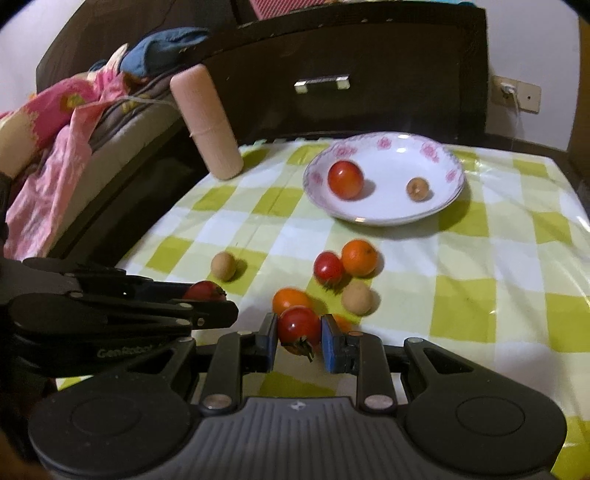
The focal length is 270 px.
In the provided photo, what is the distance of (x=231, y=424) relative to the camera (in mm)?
49

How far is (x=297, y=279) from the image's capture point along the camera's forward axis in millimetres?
260

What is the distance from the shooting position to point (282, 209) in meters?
0.34

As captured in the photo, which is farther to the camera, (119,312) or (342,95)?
(342,95)

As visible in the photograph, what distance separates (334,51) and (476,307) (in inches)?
16.13

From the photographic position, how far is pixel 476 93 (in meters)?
0.31

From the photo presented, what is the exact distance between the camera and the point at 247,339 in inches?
4.11

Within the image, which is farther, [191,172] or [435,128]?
[191,172]

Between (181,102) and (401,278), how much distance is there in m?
0.36

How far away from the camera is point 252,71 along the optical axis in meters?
0.41

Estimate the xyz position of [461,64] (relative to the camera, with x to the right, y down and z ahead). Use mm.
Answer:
(249, -292, 283)

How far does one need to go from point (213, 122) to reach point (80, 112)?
0.25 m

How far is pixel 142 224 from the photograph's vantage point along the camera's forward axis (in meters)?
0.42

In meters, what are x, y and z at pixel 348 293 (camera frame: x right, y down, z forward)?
(0.041, 0.028, 0.214)

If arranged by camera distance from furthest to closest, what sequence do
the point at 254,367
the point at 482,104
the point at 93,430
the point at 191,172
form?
the point at 191,172 > the point at 482,104 > the point at 254,367 > the point at 93,430

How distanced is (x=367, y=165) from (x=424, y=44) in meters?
0.23

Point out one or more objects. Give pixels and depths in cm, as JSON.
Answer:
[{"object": "brown fruit", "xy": [356, 297], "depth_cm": 20.8}, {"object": "tomato", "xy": [328, 268], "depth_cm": 23.3}, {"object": "green stalk", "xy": [304, 347], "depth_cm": 13.3}]

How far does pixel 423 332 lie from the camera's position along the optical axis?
191 millimetres
